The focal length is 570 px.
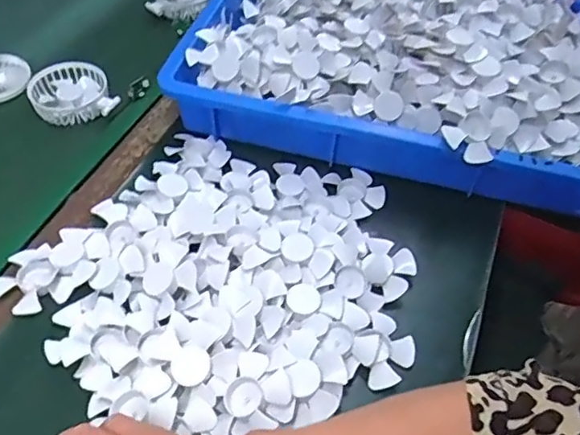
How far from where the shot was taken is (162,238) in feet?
1.794

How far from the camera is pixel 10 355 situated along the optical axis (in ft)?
1.620

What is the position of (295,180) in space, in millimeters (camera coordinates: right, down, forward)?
(7, -41, 629)

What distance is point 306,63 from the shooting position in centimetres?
62.4

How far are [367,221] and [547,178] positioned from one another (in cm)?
19.0

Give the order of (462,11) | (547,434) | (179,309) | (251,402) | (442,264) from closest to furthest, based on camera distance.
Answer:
(547,434), (251,402), (179,309), (442,264), (462,11)

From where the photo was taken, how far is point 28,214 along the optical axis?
603 millimetres

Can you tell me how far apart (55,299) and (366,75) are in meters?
0.398

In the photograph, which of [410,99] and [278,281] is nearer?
[278,281]

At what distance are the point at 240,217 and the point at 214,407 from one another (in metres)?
0.188

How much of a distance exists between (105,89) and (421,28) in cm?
38.1

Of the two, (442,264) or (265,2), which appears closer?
(442,264)

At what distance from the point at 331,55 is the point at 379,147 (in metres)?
0.124

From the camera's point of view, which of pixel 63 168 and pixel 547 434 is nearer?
pixel 547 434

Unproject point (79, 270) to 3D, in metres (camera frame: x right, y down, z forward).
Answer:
(-0.194, 0.049, 0.530)

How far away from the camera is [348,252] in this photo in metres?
0.552

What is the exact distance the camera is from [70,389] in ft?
1.543

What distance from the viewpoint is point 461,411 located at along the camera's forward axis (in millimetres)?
383

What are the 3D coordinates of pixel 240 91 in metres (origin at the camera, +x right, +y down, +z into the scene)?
(-0.053, -0.138, 0.619)

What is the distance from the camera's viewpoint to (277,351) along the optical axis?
1.562ft

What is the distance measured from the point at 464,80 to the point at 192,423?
1.424ft

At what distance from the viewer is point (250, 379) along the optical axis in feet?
1.492

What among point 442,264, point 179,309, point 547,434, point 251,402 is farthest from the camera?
point 442,264
